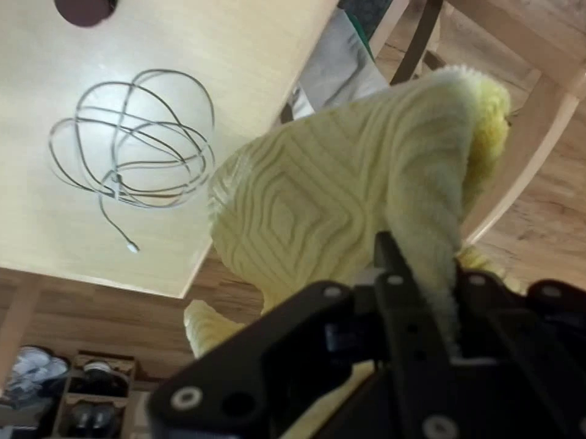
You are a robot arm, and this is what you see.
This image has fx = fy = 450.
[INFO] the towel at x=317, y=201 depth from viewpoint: 180 mm
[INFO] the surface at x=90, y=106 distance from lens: 554 mm
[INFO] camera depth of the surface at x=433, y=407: 73 mm
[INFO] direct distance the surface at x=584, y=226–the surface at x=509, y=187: 1761 mm
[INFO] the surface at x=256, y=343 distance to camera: 100 mm
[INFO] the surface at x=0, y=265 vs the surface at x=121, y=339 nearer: the surface at x=0, y=265
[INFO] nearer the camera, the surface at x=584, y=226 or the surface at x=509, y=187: the surface at x=509, y=187
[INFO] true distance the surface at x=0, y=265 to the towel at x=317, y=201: 680 mm
